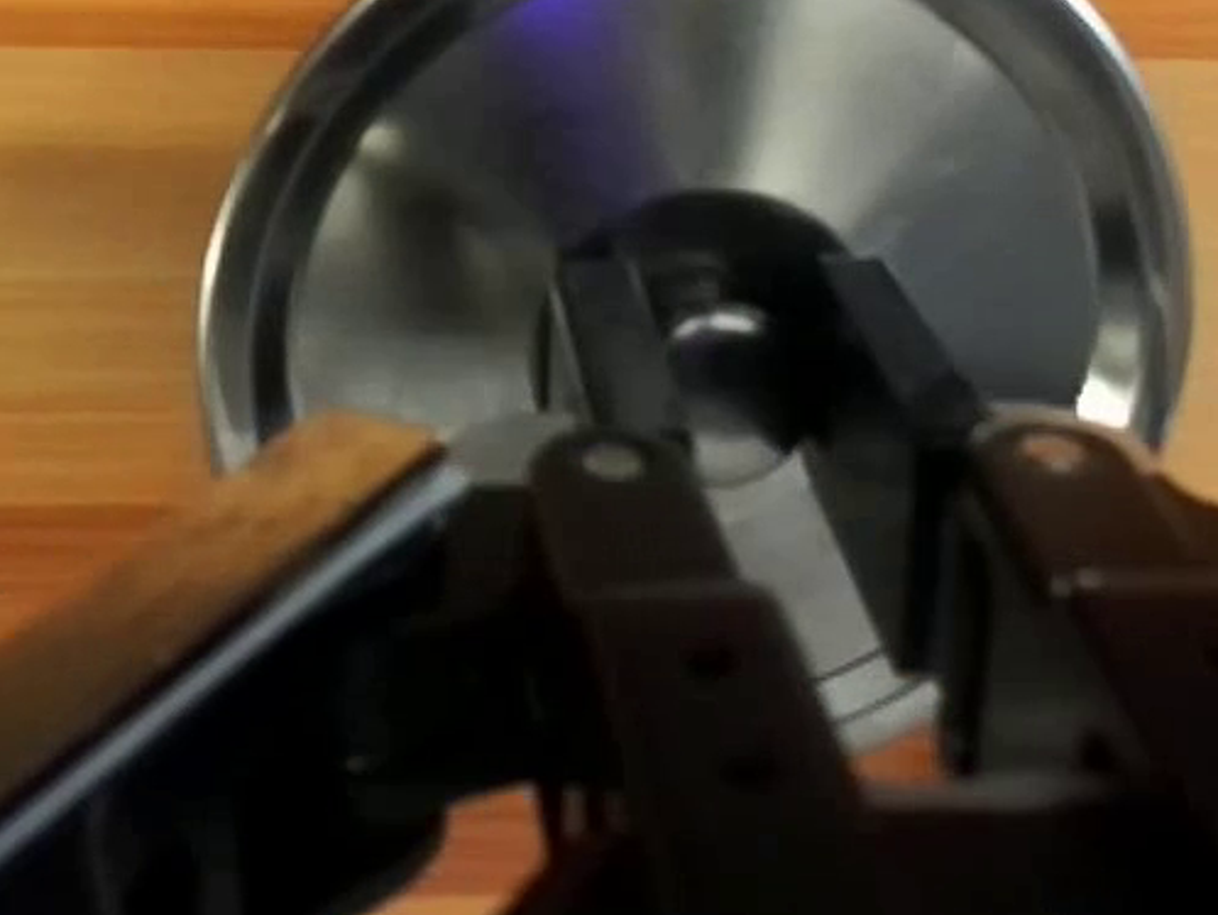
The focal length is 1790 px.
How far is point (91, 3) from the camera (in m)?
0.213
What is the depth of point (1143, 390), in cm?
18.7
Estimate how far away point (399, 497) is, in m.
0.119
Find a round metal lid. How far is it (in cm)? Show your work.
Pixel: (732, 33)
Edges: (236, 177), (1157, 136)
Apparent size = sqrt((1157 - 236)^2 + (177 - 136)^2) = 922 px
True size: about 9.2 cm
Depth = focal length * true size / apparent size = 1790 * 9.2 / 922 = 17.9 cm
